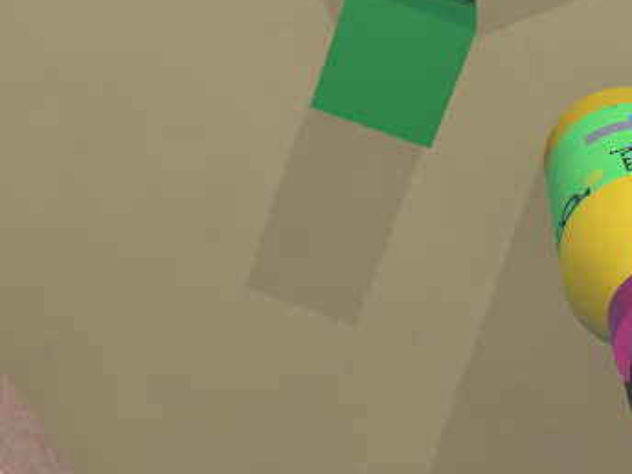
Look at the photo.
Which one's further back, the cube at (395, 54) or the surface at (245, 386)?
surface at (245, 386)

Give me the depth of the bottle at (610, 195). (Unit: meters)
0.255

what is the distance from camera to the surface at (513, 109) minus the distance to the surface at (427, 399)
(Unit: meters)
-0.053

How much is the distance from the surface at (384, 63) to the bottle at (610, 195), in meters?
0.073

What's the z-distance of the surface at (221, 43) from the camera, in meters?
0.328

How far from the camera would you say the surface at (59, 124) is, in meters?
0.348

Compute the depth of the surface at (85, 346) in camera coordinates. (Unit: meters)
0.387

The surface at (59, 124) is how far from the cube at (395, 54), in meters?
0.125

